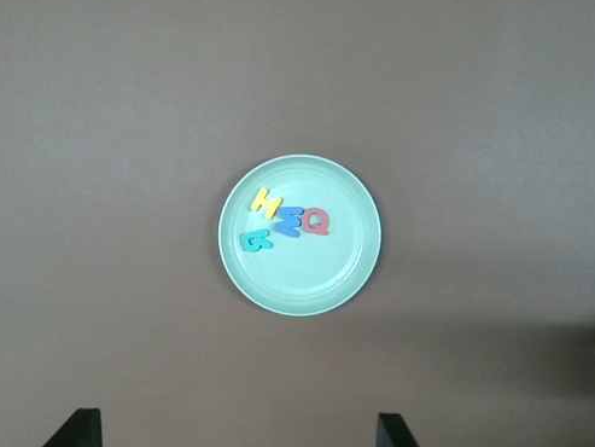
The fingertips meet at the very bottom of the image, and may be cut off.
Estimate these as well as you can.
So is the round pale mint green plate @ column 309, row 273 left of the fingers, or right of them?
right
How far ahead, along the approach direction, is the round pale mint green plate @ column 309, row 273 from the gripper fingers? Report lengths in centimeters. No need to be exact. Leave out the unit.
44
